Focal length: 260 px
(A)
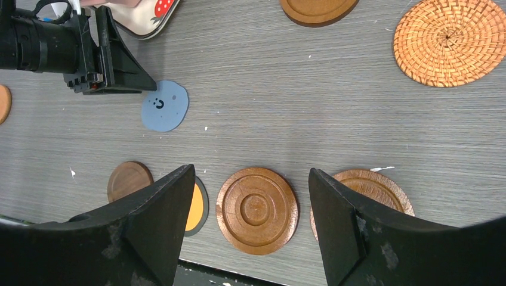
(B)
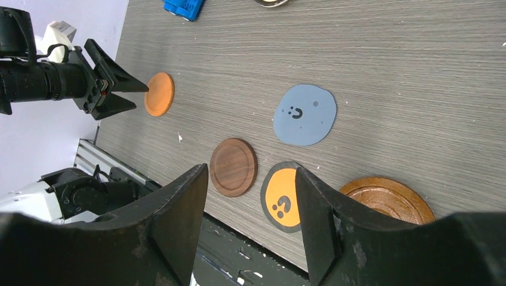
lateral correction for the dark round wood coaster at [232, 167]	left
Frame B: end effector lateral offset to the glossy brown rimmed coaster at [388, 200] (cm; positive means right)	14
